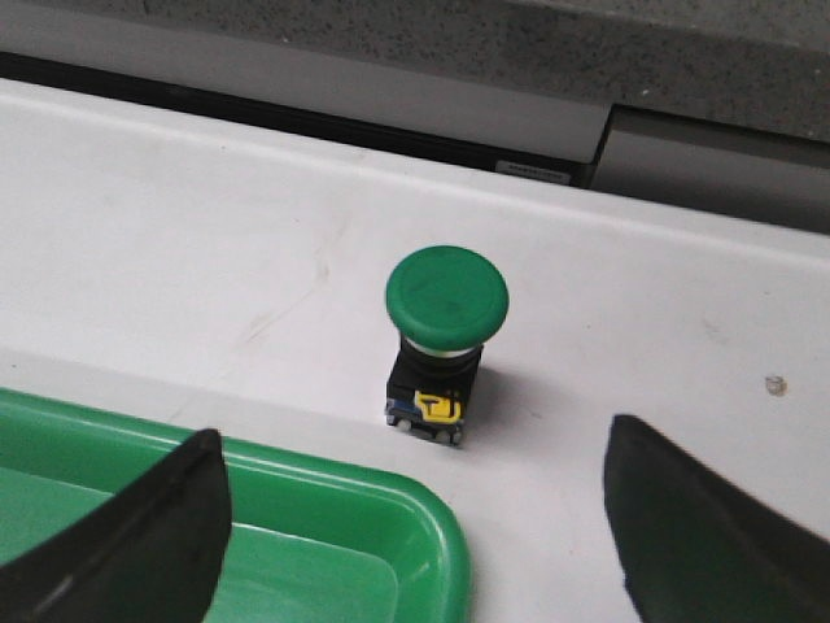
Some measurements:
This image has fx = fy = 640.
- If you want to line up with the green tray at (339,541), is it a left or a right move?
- From what I can see, left.
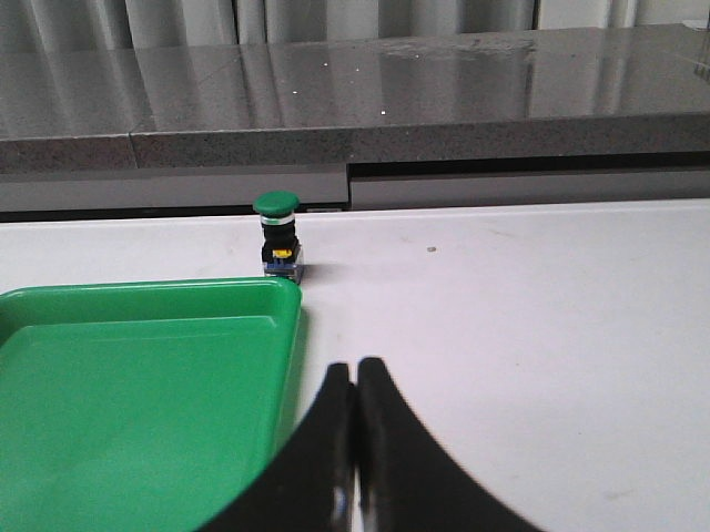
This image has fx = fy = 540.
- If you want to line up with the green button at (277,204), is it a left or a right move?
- From what I can see, left.
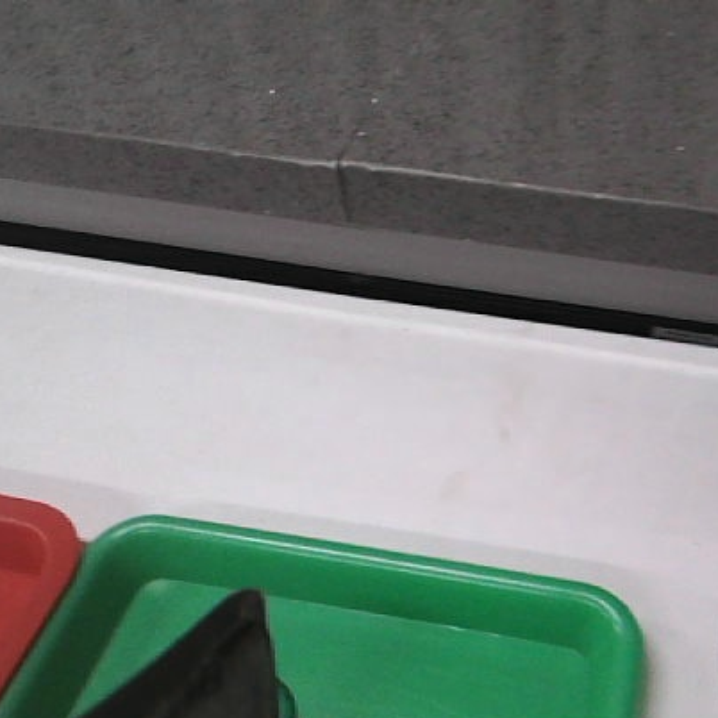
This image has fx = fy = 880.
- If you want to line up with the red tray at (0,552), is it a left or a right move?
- From what I can see, left.
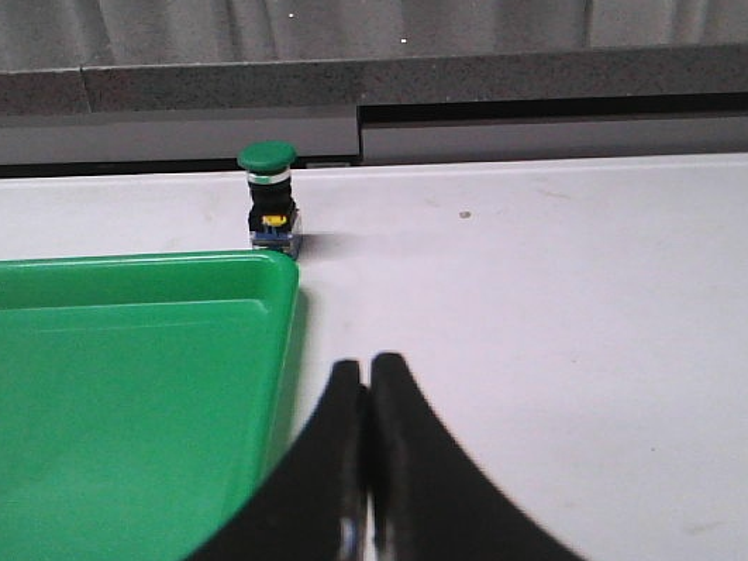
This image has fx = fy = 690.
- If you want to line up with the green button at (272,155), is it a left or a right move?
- From what I can see, left.
